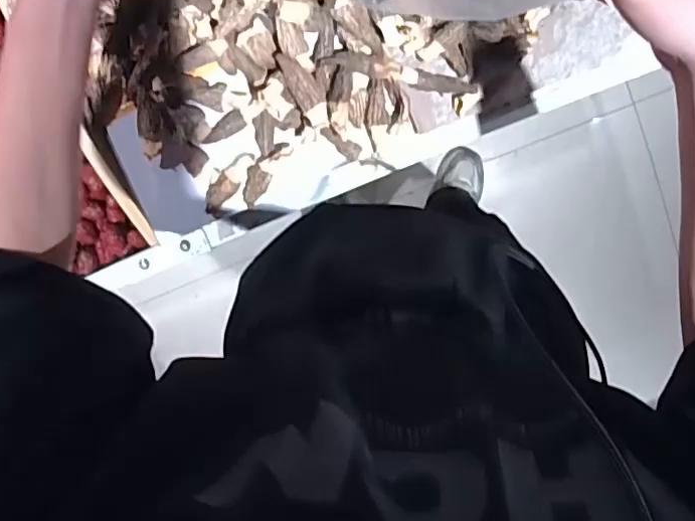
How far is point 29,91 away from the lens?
0.315 metres

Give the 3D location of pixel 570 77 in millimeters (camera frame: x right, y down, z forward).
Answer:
(217, -178, 553)

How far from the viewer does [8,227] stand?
0.326 metres

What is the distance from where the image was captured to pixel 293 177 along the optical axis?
0.572 m

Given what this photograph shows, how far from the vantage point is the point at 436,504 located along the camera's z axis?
249 mm

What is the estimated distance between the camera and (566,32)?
540 millimetres

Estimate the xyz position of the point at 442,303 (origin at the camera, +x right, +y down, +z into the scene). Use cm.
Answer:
(7.1, 3.2, 45.9)

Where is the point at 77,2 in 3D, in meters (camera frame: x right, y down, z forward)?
(-0.163, -0.153, 0.319)

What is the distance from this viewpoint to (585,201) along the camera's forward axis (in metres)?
1.498

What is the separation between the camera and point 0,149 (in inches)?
12.42

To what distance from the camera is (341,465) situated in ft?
0.809

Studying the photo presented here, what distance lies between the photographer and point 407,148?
0.575 m
